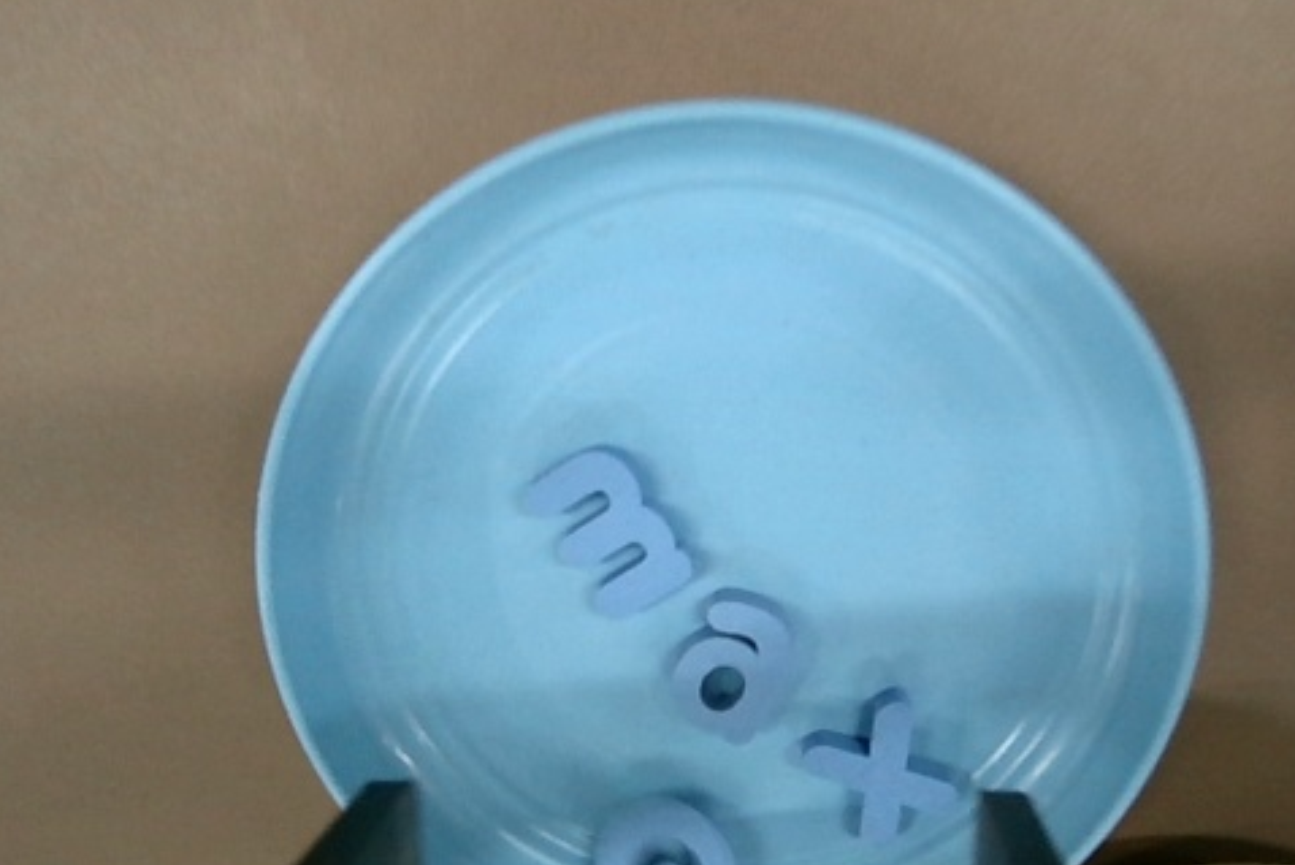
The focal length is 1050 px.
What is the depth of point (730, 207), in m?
0.215
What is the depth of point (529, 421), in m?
0.231
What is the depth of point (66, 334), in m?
0.231
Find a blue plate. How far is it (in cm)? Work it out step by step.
Position in the image: (432, 332)
Edges: (256, 553), (1209, 553)
Apparent span = 1209 − 256 = 953 px
True span ≈ 19.4 cm
Distance = focal length × true span ÷ apparent span = 1050 × 19.4 ÷ 953 = 21.4 cm
